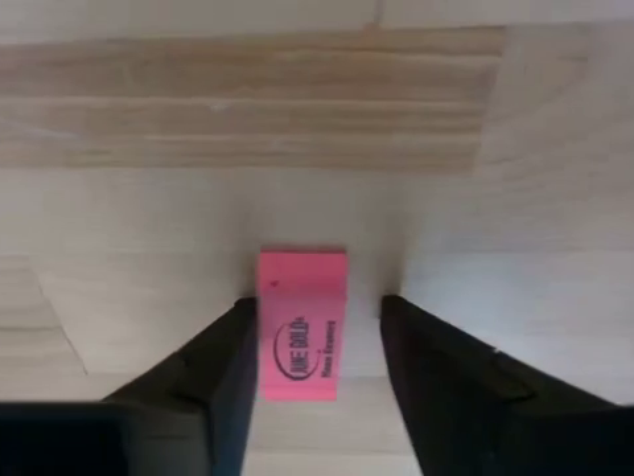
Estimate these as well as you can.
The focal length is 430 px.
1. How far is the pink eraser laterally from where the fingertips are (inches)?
Left by 0.2 inches
